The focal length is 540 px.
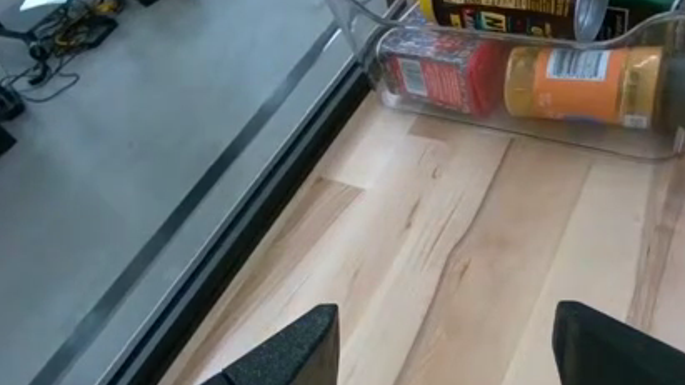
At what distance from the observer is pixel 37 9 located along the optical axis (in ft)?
9.652

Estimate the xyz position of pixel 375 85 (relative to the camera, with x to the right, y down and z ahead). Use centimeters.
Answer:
(2.6, -7.9, 41.2)

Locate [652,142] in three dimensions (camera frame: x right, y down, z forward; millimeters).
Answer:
(182, -30, 302)

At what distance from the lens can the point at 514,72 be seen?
0.328 metres

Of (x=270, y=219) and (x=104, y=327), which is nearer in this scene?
(x=270, y=219)

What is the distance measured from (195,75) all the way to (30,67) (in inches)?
39.80

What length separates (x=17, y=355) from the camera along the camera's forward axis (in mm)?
1645

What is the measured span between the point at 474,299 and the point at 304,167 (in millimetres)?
164

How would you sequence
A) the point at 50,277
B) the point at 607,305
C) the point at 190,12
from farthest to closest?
the point at 190,12
the point at 50,277
the point at 607,305

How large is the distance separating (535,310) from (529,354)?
2.4 cm

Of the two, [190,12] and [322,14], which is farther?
[190,12]

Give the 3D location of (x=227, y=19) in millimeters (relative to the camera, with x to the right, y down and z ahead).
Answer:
(-513, -783, 2579)

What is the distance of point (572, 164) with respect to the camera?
0.323m

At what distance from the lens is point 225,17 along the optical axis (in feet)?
8.518

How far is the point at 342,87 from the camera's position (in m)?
0.423

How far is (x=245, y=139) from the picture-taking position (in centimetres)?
196.1

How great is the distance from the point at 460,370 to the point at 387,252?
0.293 ft

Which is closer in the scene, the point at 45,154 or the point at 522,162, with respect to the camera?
the point at 522,162

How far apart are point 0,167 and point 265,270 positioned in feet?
7.969

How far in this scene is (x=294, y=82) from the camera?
2091 millimetres

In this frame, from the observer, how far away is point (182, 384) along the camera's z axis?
1.042 feet

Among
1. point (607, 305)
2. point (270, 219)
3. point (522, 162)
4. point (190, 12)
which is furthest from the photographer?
point (190, 12)

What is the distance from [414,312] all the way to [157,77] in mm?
2357
